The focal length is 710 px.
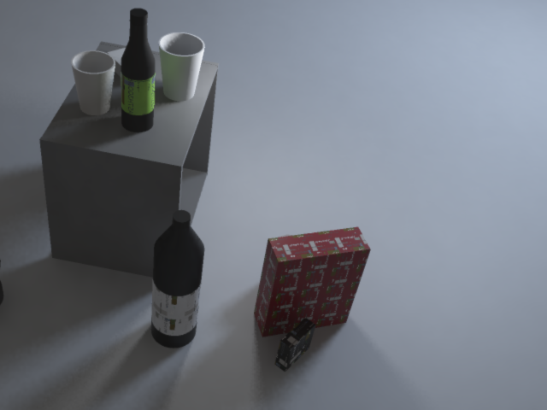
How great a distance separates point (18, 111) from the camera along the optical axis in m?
1.82

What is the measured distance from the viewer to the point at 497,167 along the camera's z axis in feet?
6.33

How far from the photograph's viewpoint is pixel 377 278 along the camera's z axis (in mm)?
1568

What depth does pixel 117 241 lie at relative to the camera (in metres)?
1.42

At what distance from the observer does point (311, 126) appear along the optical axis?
76.79 inches

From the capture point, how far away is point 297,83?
2.10 m

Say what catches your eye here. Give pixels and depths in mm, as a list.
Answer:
- box [295, 344]: 1310 mm
- bottle [176, 283]: 1229 mm
- cup [180, 67]: 1349 mm

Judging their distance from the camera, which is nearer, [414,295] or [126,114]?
[126,114]

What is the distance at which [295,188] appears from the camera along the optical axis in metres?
1.75

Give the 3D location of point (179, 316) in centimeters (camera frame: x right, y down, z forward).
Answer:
(-17.1, 20.4, 129.4)

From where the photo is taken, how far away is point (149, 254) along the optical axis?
1435 millimetres

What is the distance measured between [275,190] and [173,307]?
0.54 m

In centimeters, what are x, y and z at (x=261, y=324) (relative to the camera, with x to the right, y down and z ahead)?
(-2.5, 23.6, 140.4)

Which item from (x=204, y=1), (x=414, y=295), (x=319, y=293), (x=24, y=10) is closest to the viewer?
(x=319, y=293)

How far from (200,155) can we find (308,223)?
0.31 m

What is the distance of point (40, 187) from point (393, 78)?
3.700ft

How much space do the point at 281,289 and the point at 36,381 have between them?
47.1 centimetres
